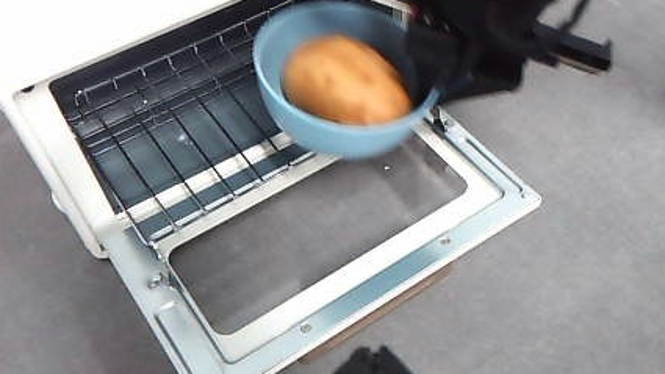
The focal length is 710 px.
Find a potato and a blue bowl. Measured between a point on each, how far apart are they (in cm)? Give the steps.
Potato: pixel (337, 77), depth ≈ 46.8 cm
Blue bowl: pixel (302, 22), depth ≈ 50.6 cm
Offset in the image plane ≈ 5.4 cm
Depth offset = 50.6 − 46.8 = 3.8 cm
Total distance = √(offset in the image plane² + depth offset²) = √(5.4² + 3.8²) = 6.6 cm
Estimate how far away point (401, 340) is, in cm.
52.6
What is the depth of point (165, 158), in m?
0.552
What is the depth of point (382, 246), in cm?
52.4
